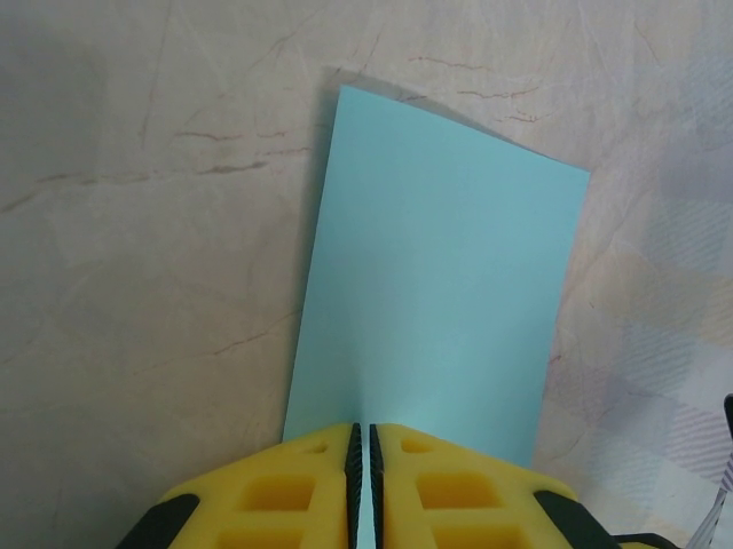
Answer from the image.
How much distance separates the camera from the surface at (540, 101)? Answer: around 10.7cm
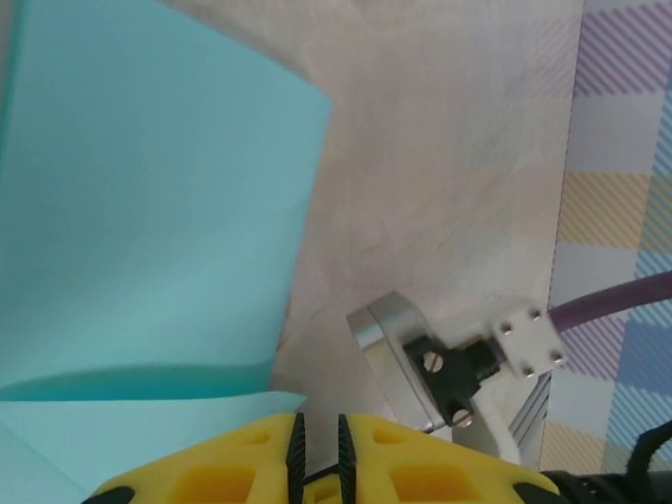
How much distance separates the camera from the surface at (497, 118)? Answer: around 33.1cm
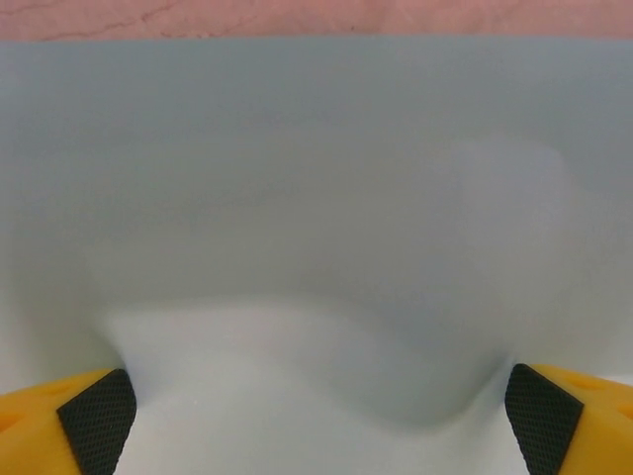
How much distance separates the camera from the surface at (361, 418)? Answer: around 9.8cm
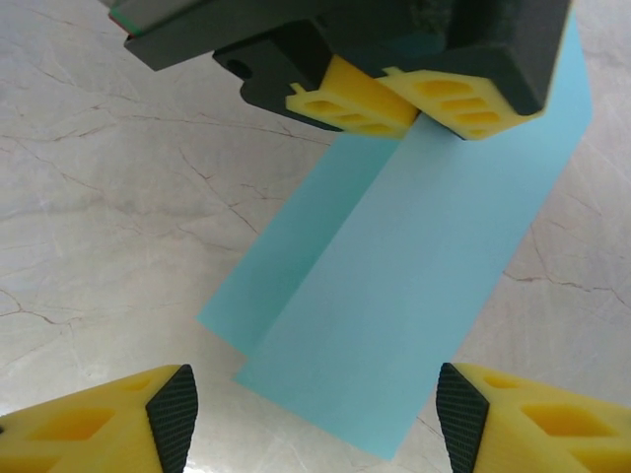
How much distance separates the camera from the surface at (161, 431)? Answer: around 7.5cm
